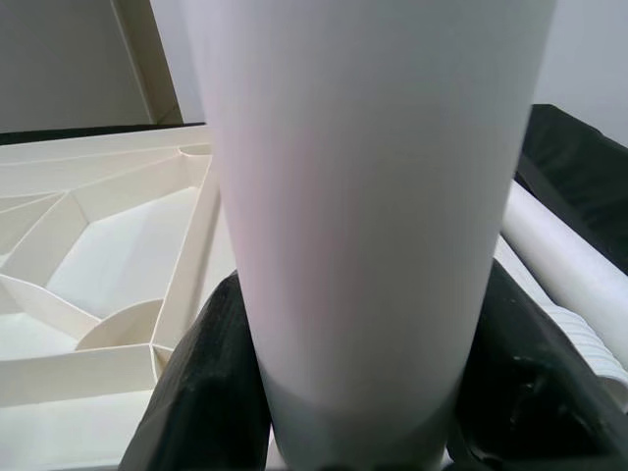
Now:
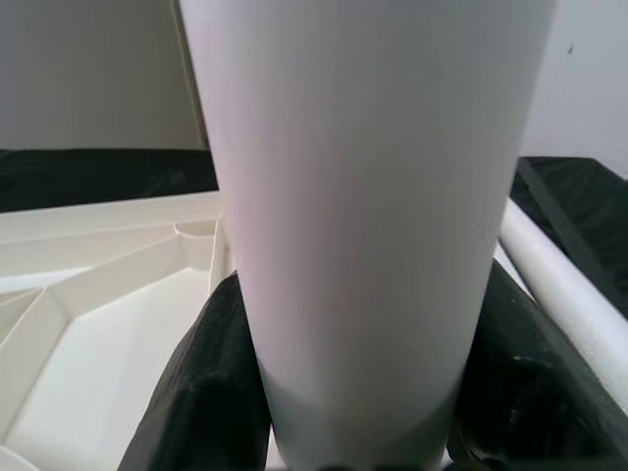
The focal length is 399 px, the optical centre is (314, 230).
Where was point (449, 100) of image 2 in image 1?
out of view
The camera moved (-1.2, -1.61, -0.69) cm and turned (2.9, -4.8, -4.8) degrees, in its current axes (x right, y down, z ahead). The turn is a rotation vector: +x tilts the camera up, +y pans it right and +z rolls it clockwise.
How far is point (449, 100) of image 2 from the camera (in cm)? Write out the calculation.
Same point in image 1: out of view, so can't triangulate
Estimated depth ~ 4.7 cm
